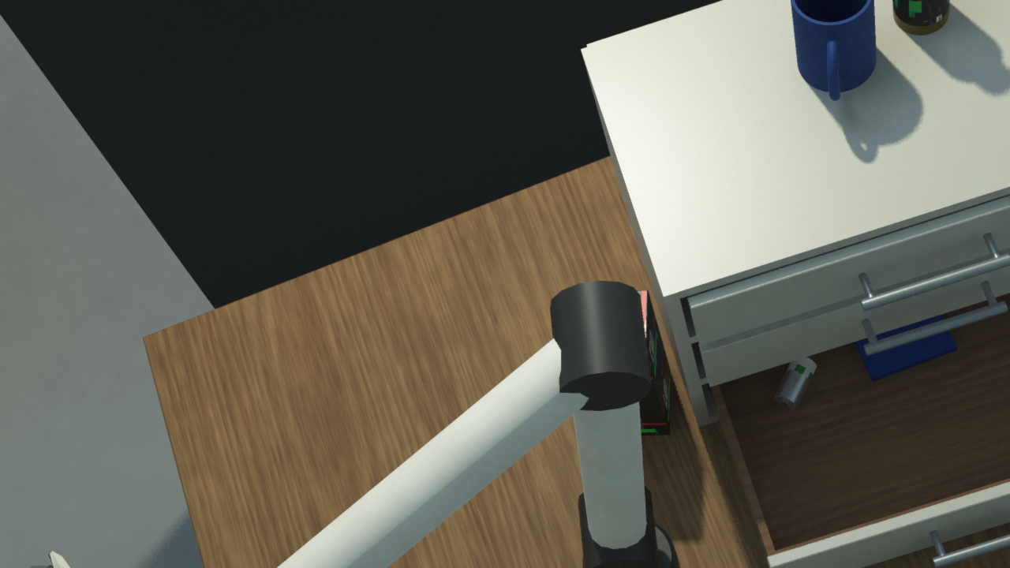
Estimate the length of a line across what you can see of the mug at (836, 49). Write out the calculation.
Actual size ≈ 7.1 cm
Endpoints: (796, 51), (875, 48)
Size in pixels = √((875 - 796)² + (51 - 48)²) = 79 px
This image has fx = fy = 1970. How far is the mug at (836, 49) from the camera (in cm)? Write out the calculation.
Distance from the camera = focal length × actual size / size in pixels = 1970 × 7.1 / 79 = 177.1 cm
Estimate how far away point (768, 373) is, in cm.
203.4
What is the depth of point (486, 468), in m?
1.508
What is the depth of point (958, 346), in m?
2.008
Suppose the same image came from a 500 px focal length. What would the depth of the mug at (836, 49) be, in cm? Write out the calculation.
Distance from the camera = focal length × actual size / size in pixels = 500 × 7.1 / 79 = 44.9 cm
